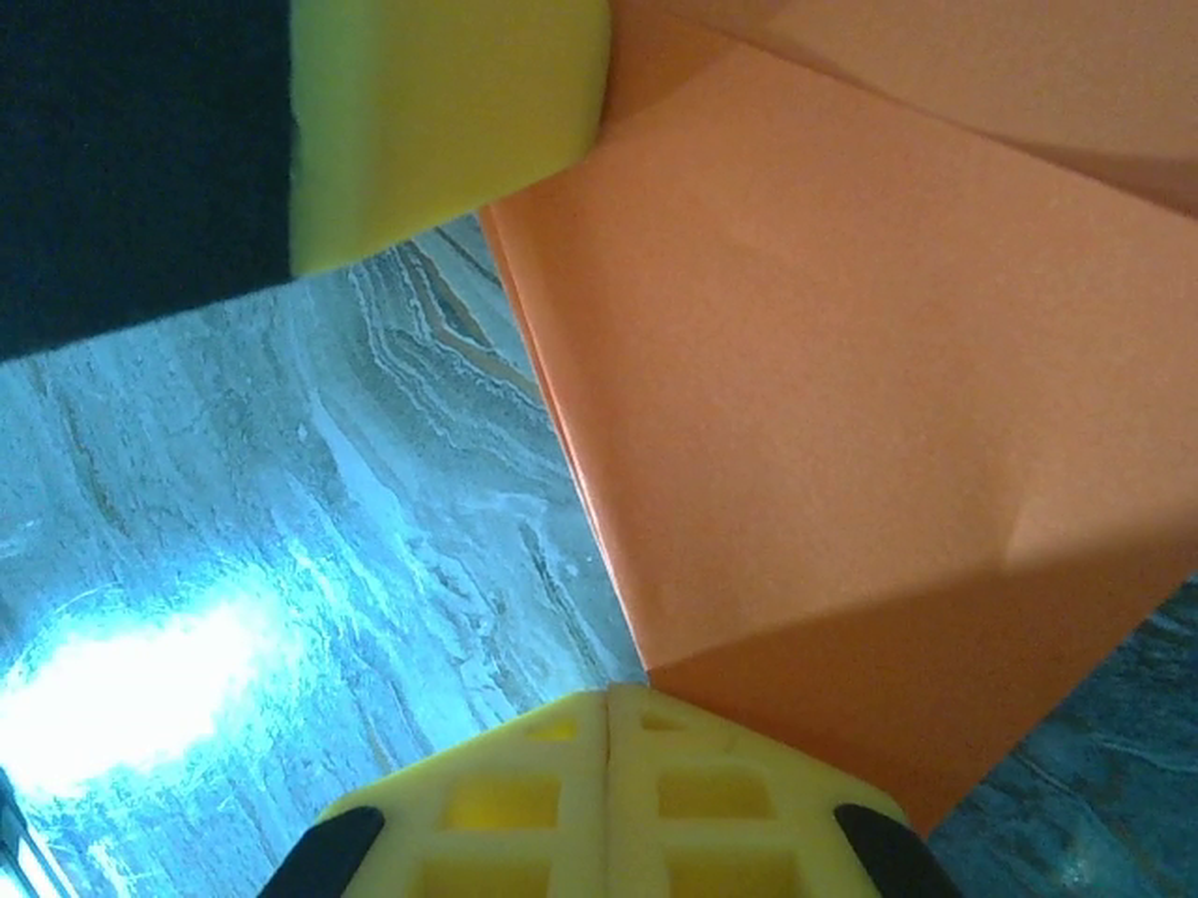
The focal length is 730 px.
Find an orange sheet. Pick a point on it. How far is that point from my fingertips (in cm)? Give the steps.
Where the fingertips would meet: at (609, 726), depth: about 9.3 cm
Orange sheet: at (867, 356), depth: about 6.6 cm
Forward = object depth - fingertip depth = 6.6 - 9.3 = -2.7 cm
Right of the fingertips: about 2.3 cm
Down from the fingertips: about -4.4 cm
Straight-line distance = sqrt(forward^2 + right^2 + down^2) = sqrt((-2.7)^2 + 2.3^2 + (-4.4)^2) = 5.7 cm
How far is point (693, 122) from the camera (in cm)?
7.0
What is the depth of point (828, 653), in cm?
7.5
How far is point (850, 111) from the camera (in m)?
0.06
